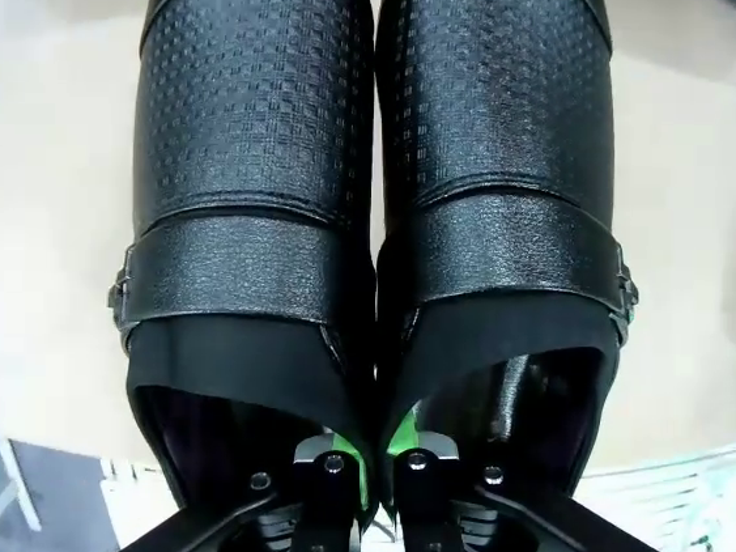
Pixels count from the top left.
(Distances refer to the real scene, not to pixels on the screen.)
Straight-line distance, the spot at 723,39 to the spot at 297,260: 0.399 m.
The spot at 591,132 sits 0.111 m from the camera.
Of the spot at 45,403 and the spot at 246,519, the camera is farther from the spot at 45,403.
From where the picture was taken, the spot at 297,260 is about 0.102 m away.
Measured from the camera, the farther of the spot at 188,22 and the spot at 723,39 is the spot at 723,39.
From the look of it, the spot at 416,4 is 0.111 m from the camera.
